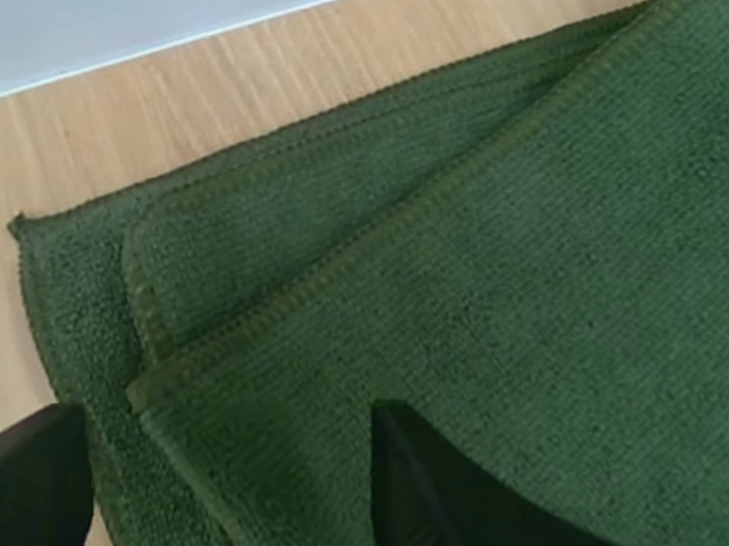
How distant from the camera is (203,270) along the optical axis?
15.0cm

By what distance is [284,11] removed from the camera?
7.20 inches

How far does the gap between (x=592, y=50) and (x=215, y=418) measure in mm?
142

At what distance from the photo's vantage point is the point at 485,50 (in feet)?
0.629

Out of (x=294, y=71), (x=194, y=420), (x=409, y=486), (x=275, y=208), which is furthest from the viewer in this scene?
(x=294, y=71)

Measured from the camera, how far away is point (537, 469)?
0.160 metres

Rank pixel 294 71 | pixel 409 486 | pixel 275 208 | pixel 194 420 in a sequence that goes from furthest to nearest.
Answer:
pixel 294 71 > pixel 275 208 > pixel 194 420 > pixel 409 486

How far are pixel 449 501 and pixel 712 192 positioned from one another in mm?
134

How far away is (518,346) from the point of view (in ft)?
0.539

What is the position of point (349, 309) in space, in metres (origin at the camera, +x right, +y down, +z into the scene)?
(-0.004, 0.008, 0.158)

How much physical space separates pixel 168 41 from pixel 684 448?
0.532ft

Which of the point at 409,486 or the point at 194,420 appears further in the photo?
the point at 194,420

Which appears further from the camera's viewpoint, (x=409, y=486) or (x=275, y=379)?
(x=275, y=379)

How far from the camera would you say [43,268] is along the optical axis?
154 millimetres

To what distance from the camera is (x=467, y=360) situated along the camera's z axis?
16.2 centimetres

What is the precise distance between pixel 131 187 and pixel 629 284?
12.5cm

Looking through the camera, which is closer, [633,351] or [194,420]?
[194,420]

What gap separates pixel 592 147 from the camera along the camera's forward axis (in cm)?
17.6

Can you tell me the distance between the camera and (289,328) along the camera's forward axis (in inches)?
6.02

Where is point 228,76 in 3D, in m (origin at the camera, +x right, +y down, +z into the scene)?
(-0.036, -0.052, 0.177)

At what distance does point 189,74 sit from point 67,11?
3.3 centimetres

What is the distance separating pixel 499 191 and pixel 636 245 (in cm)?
3.6

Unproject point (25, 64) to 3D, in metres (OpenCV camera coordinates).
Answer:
(-0.085, -0.052, 0.163)
